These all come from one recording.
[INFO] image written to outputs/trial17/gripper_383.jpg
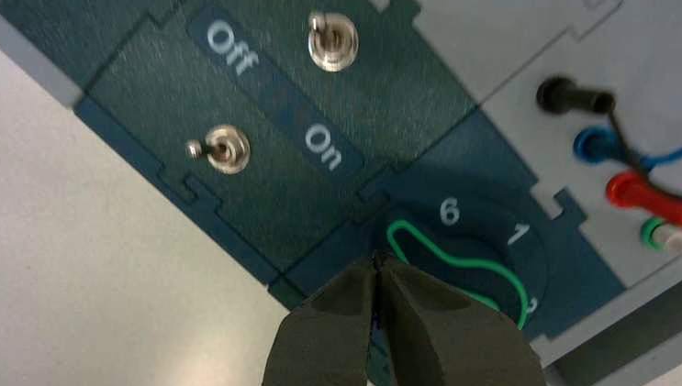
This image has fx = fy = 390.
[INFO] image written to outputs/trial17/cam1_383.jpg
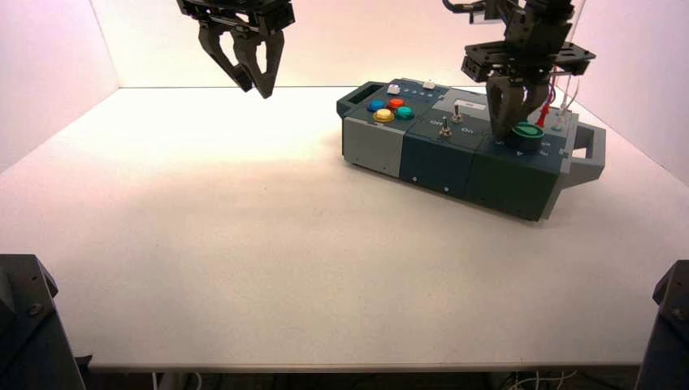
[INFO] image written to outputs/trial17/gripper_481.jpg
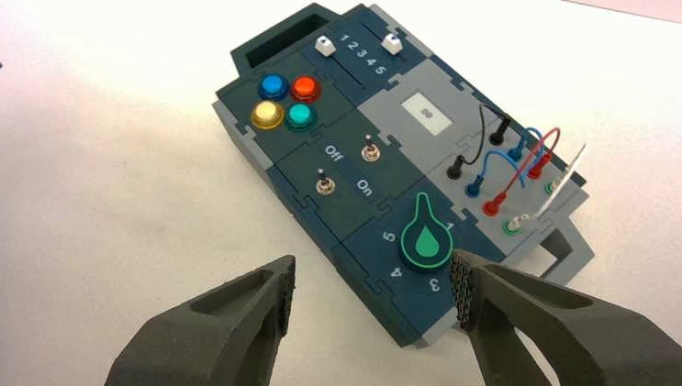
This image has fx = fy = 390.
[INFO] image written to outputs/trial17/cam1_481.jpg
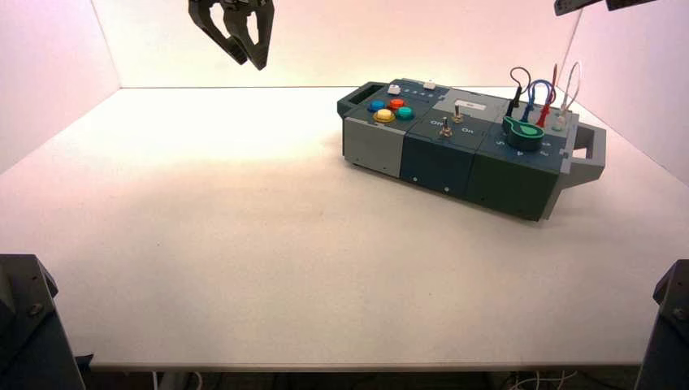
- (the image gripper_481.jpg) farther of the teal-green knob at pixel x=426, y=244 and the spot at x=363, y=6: spot at x=363, y=6
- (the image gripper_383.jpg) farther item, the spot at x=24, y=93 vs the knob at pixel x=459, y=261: spot at x=24, y=93
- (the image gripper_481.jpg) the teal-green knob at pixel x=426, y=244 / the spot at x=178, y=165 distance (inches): 12.5
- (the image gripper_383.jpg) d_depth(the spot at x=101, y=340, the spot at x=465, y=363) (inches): 8.3
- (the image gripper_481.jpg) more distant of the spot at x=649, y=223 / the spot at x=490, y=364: spot at x=649, y=223
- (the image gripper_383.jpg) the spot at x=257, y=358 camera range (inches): 10.9
